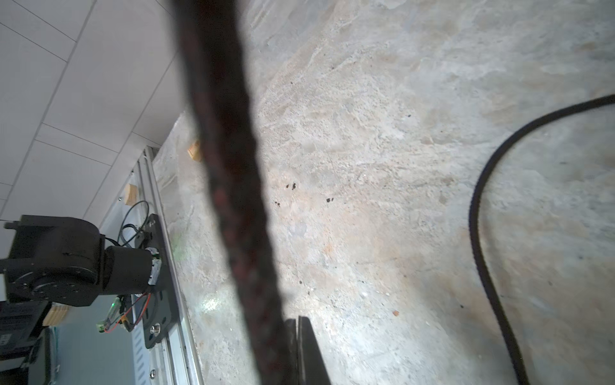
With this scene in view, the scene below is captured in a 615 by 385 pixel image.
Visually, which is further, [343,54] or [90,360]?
[90,360]

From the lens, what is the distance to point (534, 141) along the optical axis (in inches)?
5.22

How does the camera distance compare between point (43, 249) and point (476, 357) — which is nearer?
point (476, 357)

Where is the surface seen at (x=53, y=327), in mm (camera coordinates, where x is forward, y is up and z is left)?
(559, -290, 633)

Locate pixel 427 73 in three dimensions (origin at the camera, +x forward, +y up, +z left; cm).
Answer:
(18.0, 10.4, -10.9)

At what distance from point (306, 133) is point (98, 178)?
0.554 m

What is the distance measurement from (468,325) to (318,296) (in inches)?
4.02

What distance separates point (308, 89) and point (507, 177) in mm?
204

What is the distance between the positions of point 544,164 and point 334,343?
175mm

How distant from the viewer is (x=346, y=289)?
0.574ft

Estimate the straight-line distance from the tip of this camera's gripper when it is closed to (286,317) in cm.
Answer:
11.6

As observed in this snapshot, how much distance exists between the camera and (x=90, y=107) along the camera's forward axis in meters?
0.429

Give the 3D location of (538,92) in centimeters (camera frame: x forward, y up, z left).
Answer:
(13.7, 6.8, -15.3)

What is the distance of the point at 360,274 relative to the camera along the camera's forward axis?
17.2 centimetres

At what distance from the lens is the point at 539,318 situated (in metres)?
0.114

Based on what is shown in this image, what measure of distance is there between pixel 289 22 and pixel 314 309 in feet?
1.167

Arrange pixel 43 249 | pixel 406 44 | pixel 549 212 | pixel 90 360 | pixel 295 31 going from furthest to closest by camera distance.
pixel 90 360
pixel 295 31
pixel 43 249
pixel 406 44
pixel 549 212

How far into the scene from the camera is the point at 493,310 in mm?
125

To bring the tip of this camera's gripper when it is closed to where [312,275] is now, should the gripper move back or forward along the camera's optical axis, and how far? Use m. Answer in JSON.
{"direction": "forward", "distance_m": 0.101}

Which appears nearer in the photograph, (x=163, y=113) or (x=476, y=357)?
(x=476, y=357)

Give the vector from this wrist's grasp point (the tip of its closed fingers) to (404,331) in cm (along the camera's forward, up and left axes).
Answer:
(5.2, -2.8, -7.5)

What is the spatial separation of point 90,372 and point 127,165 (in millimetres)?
403

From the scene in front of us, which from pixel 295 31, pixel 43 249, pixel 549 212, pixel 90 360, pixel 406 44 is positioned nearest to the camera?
pixel 549 212

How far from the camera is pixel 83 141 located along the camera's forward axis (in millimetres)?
457

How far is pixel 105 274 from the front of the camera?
0.275 meters

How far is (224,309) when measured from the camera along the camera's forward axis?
0.248m

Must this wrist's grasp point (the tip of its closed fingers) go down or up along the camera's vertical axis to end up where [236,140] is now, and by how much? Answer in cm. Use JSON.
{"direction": "up", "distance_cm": 6.5}
